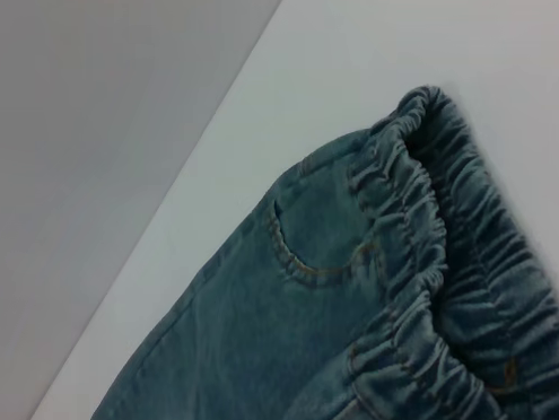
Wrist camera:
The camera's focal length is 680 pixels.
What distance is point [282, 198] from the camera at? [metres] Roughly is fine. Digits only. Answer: 0.36
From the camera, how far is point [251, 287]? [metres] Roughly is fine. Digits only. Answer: 0.37
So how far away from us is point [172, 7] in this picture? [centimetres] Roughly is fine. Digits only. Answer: 43
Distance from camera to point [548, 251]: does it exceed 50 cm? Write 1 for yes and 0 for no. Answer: 0
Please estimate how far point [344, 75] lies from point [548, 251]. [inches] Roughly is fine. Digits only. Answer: 6
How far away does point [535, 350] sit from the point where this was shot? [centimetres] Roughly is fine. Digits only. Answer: 22
